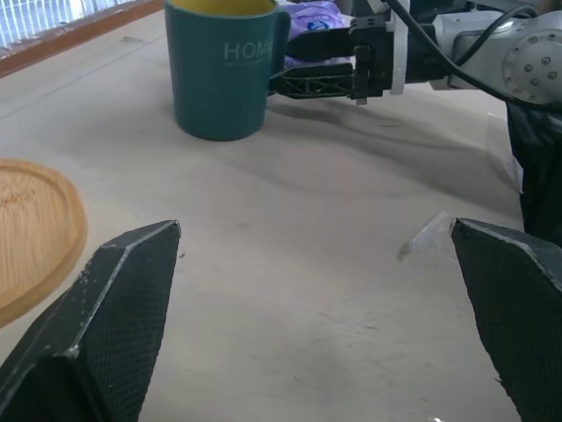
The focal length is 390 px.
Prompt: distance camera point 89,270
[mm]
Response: 69 mm.

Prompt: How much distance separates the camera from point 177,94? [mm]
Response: 274 mm.

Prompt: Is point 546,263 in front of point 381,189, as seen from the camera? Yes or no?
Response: Yes.

